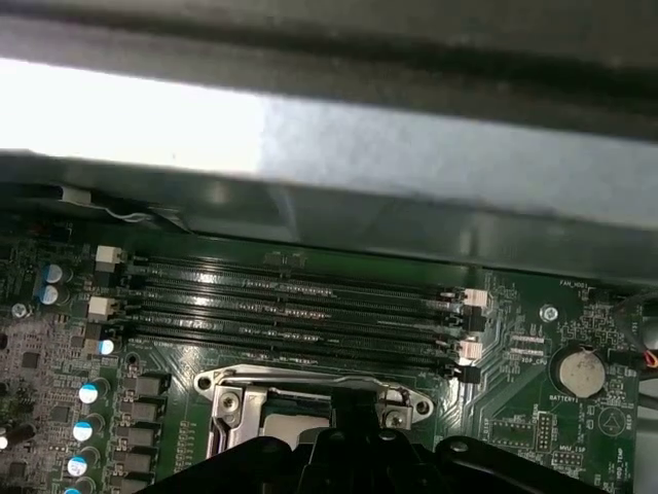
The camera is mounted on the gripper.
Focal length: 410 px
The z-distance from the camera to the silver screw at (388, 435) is 11.6 cm.
